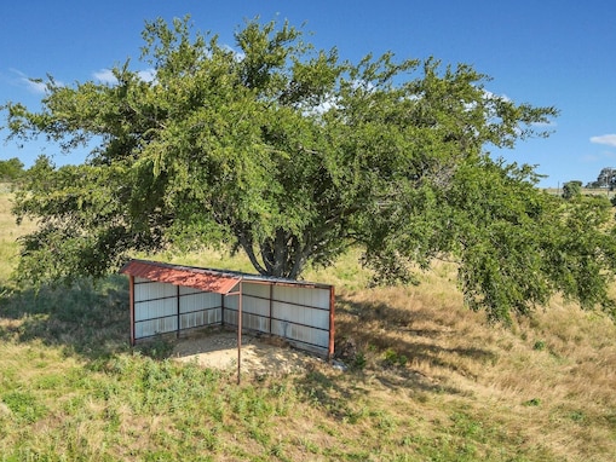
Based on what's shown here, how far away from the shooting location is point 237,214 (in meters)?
13.1

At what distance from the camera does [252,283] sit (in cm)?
1946

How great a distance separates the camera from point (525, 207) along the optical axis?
1290 centimetres

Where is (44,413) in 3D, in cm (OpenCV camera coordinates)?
(-601, 415, 1109)

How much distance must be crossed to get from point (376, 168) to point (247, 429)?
7824 mm

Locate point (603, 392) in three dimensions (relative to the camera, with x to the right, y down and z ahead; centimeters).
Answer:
(866, 474, 1400)

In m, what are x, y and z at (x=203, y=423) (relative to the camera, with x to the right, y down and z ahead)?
(-2.39, 4.44, 11.12)

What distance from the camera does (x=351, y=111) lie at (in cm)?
1628

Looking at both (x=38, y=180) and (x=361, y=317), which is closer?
(x=38, y=180)

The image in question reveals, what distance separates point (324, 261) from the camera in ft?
67.9

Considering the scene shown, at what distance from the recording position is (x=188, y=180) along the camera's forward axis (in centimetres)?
1261

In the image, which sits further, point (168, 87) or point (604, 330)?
point (604, 330)

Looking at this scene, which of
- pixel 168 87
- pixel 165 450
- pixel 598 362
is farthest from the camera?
pixel 598 362

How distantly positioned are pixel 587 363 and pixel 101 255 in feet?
57.0

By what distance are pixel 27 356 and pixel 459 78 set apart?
54.0 feet

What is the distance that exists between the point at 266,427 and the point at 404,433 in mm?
3204

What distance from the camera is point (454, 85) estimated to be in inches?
650

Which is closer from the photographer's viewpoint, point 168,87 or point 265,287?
point 168,87

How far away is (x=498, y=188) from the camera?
12.4 meters

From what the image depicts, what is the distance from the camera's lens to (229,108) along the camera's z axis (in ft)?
43.8

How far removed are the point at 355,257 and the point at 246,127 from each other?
25462 mm

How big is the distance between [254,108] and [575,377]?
1312 cm

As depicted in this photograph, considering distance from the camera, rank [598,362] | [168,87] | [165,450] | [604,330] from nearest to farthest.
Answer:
[165,450], [168,87], [598,362], [604,330]
